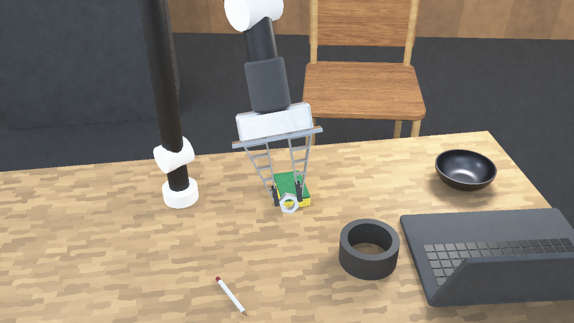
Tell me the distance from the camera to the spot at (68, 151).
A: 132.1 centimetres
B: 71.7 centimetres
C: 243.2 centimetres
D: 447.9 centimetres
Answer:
C
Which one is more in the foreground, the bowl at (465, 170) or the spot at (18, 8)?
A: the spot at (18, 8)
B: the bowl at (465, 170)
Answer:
B
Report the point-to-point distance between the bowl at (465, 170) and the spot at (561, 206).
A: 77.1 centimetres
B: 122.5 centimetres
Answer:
B
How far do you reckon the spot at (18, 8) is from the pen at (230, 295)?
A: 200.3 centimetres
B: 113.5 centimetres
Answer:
A
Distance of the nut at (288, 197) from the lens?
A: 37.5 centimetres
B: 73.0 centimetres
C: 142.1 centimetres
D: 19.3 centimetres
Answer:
B
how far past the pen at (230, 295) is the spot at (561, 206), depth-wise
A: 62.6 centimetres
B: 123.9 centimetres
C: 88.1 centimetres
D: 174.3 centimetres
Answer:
B
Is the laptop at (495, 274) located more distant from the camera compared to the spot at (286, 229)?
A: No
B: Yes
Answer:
A
